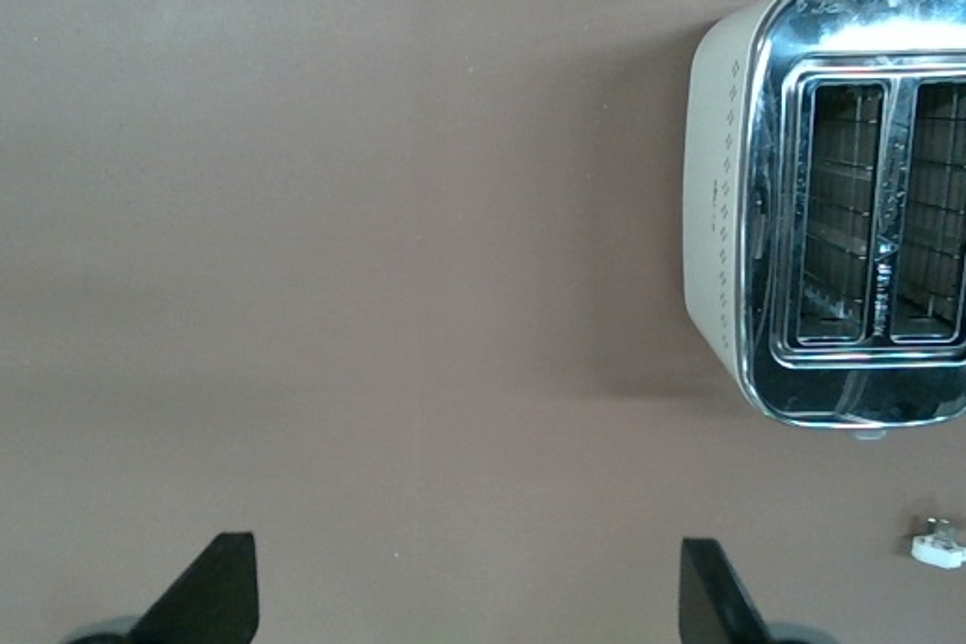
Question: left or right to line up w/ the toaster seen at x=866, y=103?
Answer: Right, I think.

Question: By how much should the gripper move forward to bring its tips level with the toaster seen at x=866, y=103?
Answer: Roughly 0.236 m.

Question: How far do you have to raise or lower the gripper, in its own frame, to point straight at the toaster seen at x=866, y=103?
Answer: It's 0.134 m up.

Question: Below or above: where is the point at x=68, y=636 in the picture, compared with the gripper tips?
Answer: In the picture, the point at x=68, y=636 is below the gripper tips.

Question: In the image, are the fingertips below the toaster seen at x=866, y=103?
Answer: Yes.

